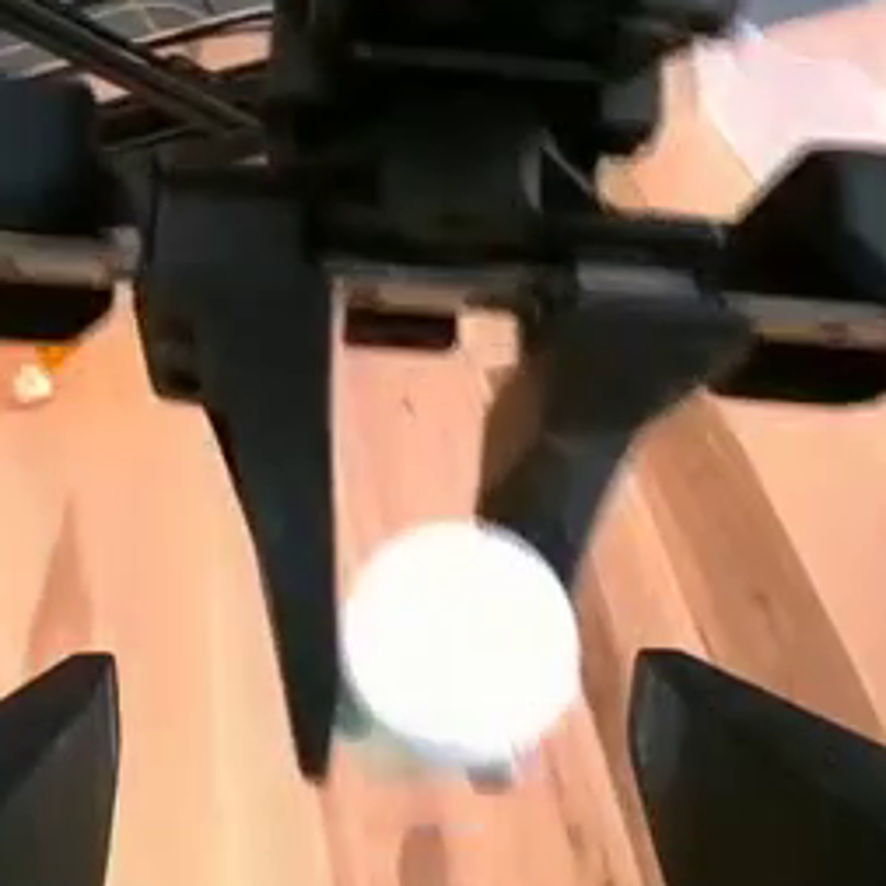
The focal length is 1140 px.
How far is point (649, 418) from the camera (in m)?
0.182
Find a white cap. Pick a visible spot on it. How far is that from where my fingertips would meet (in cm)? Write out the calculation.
Where the fingertips would meet: at (389, 692), depth ≈ 10.9 cm
White cap: at (457, 611), depth ≈ 13.2 cm
Forward = object depth − fingertip depth = 13.2 − 10.9 = 2.3 cm
Right of the fingertips ≈ 1.0 cm
Down from the fingertips ≈ -0.6 cm
Distance = √(forward² + right² + down²) = √(2.3² + 1.0² + (-0.6)²) = 2.6 cm
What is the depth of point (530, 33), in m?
0.148
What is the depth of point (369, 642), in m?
0.131
